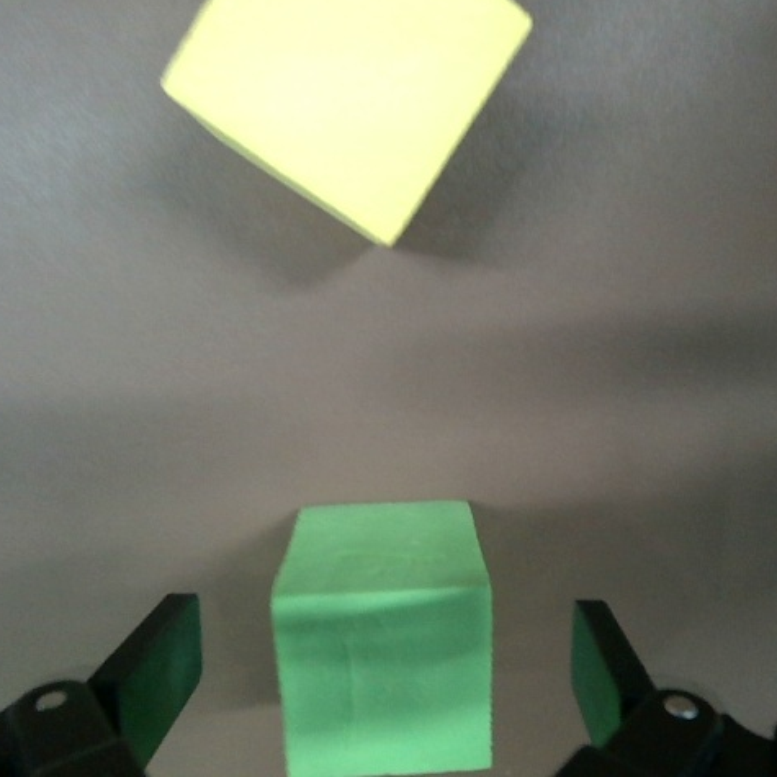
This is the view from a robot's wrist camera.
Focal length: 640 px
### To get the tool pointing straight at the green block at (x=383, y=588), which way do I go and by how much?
0.2 cm left and 0.6 cm up

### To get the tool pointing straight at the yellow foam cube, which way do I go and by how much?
0.7 cm left and 13.0 cm up

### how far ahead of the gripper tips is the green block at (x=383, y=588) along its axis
1.3 cm

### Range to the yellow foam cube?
14.1 cm

